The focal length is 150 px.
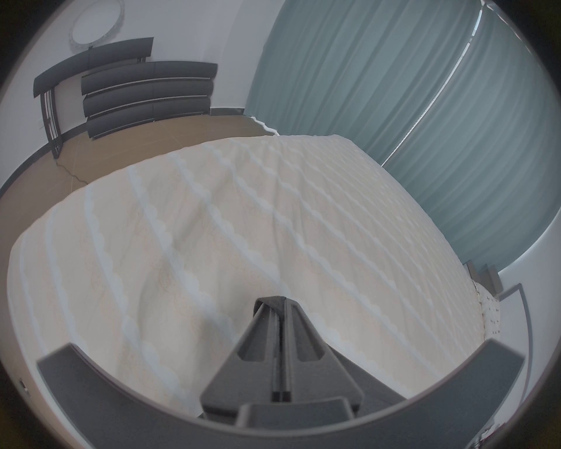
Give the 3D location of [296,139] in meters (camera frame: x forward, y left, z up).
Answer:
(0.485, -0.056, 0.297)

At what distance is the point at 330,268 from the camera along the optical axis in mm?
217

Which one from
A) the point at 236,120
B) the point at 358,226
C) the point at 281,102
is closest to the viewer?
the point at 358,226

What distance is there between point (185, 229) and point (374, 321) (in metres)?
0.298

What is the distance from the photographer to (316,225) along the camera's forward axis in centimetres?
26.2

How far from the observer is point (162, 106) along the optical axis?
0.936 m

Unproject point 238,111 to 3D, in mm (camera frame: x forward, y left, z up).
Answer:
(1622, 532, 1443)

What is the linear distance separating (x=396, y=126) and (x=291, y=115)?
41.49 inches

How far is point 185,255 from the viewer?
15.2 centimetres

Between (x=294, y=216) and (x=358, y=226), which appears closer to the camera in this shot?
(x=294, y=216)

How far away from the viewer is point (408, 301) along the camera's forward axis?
0.234m

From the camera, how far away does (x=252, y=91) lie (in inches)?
58.98

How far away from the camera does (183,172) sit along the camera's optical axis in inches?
8.30

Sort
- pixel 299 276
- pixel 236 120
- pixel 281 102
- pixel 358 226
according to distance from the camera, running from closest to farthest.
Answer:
pixel 299 276
pixel 358 226
pixel 281 102
pixel 236 120

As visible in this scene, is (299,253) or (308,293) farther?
(299,253)

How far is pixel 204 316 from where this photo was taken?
0.126 meters

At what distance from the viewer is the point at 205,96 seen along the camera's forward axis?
1.195 meters

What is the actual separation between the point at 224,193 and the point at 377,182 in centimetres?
63.3

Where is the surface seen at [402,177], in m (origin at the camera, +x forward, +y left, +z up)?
(1.007, -1.006, 0.383)

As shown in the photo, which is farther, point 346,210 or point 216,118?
point 216,118

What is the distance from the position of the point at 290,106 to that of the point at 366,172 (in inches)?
52.38

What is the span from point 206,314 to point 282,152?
38.8cm

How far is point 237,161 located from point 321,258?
0.236m
